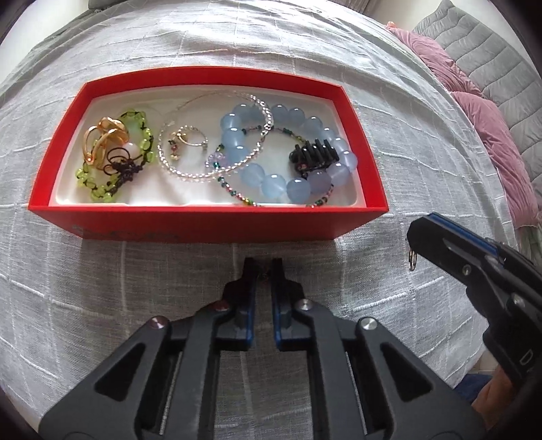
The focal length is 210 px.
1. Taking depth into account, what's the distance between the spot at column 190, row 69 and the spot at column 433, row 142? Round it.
approx. 35 cm
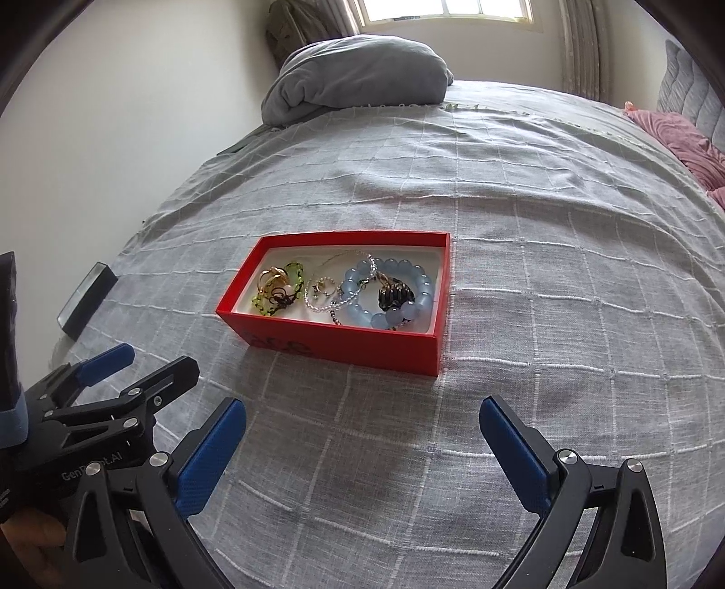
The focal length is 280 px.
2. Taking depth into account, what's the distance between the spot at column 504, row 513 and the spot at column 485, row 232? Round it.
approx. 26 cm
